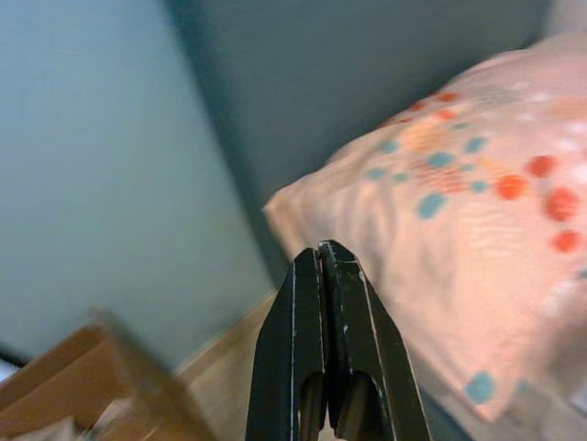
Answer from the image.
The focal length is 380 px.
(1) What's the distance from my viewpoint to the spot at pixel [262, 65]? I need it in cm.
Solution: about 44.4cm
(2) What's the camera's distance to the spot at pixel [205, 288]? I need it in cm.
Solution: about 77.7cm
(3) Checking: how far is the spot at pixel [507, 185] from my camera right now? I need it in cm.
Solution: about 43.6cm
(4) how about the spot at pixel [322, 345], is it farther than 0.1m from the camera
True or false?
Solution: false
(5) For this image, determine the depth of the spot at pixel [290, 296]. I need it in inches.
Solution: about 3.2in
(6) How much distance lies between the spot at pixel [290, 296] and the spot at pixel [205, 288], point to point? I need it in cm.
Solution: about 72.9cm
